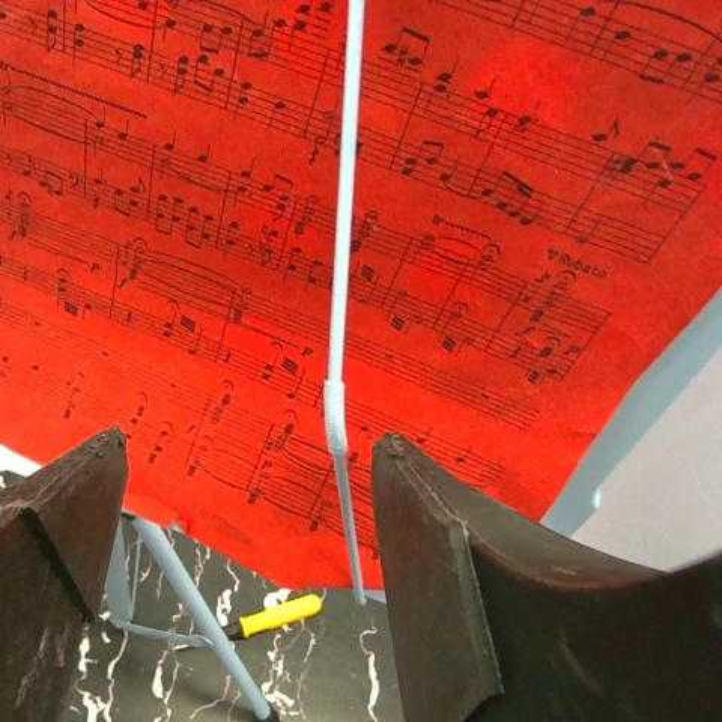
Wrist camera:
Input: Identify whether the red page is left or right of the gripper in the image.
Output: right
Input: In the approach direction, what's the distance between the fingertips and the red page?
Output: 35 mm
